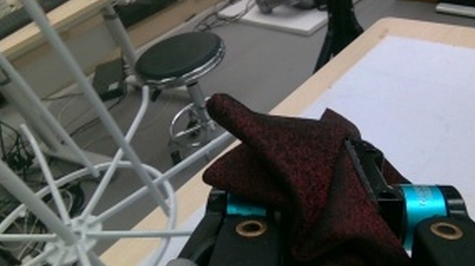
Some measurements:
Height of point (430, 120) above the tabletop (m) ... 0.000
